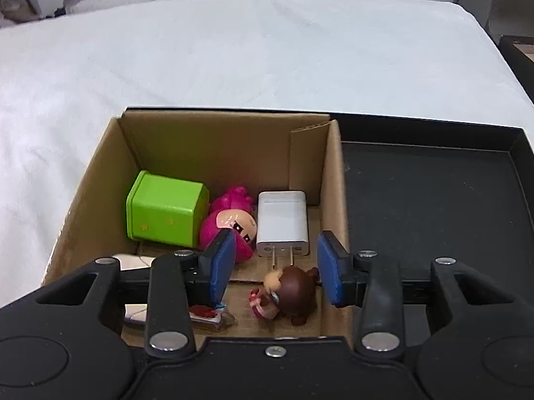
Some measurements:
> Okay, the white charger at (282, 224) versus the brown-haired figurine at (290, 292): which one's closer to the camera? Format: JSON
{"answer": "brown-haired figurine"}
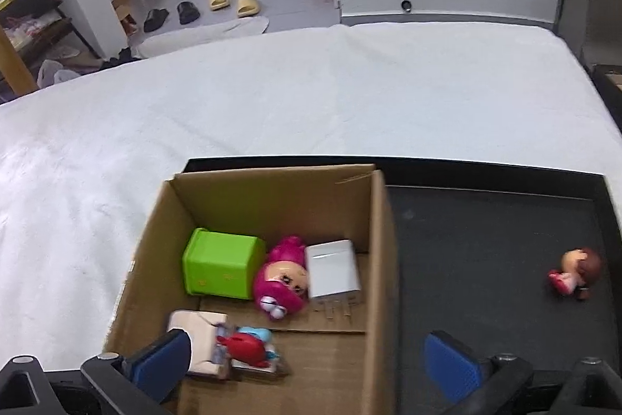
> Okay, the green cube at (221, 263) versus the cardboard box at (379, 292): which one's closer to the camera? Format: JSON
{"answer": "cardboard box"}
